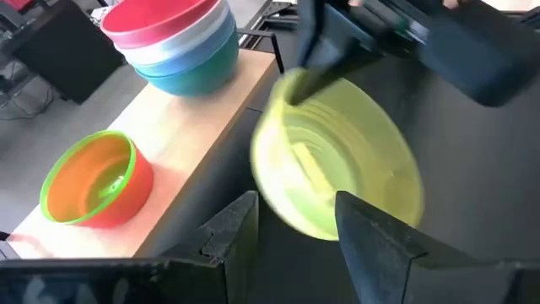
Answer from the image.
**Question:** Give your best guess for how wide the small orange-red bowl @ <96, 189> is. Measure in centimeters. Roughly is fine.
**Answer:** 11 centimeters or so.

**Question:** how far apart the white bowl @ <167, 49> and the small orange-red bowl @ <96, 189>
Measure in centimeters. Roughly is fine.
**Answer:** I'd say 19 centimeters.

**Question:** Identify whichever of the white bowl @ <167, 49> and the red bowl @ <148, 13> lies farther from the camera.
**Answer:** The red bowl is further.

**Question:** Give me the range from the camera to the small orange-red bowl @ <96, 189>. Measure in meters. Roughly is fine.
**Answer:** Depth: 0.34 meters.

